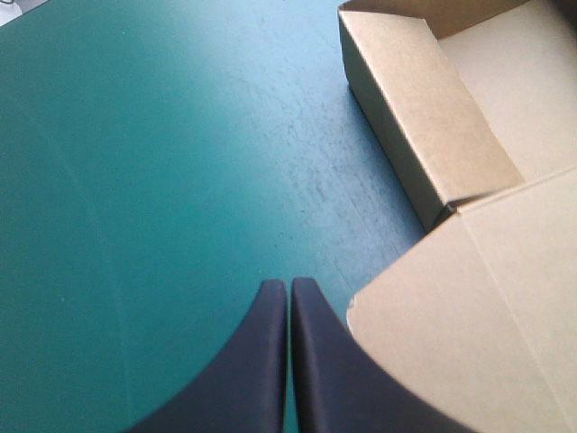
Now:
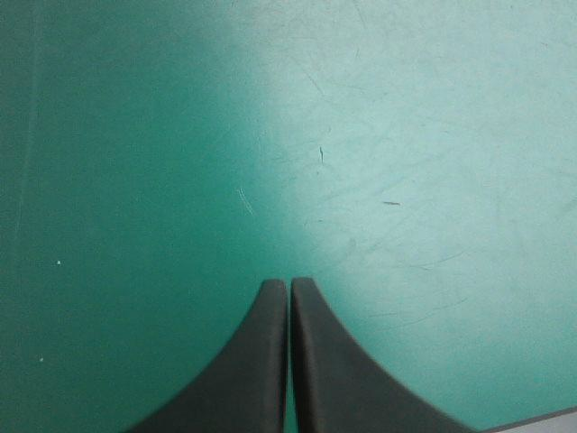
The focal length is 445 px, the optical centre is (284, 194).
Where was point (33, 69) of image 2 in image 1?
[122, 362]
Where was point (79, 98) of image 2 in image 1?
[157, 379]
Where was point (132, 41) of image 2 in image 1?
[186, 327]
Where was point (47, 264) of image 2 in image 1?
out of view
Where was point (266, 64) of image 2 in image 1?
hidden
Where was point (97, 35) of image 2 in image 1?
[162, 327]
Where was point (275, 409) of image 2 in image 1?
on the gripper
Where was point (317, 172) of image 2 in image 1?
hidden
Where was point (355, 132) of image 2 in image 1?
hidden
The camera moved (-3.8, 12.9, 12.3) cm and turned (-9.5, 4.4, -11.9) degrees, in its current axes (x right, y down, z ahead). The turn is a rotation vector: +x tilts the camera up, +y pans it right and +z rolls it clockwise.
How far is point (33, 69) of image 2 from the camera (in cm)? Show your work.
Match in image 1: (122, 362)
Lens distortion: small
Without the rotation = (122, 362) rotated by (9.5, -4.4, 11.9) degrees = (66, 247)
Parallax in y = 247 - 69 = 178 px
Pixels from centre = 247 - 194 = 53 px
Depth = (focal length · move down - pixels from centre · move ahead) / parallax = (445 · 12.9 - 53 · 12.3) / 178 = (5740.5 - 651.9) / 178 = 5088.6 / 178 = 28.6 cm
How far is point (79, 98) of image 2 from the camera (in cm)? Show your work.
Match in image 1: (157, 379)
Lens distortion: small
Without the rotation = (157, 379) rotated by (9.5, -4.4, 11.9) degrees = (99, 269)
Parallax in y = 269 - 98 = 171 px
Pixels from centre = 269 - 194 = 75 px
Depth = (focal length · move down - pixels from centre · move ahead) / parallax = (445 · 12.9 - 75 · 12.3) / 171 = (5740.5 - 922.5) / 171 = 4818 / 171 = 28.2 cm
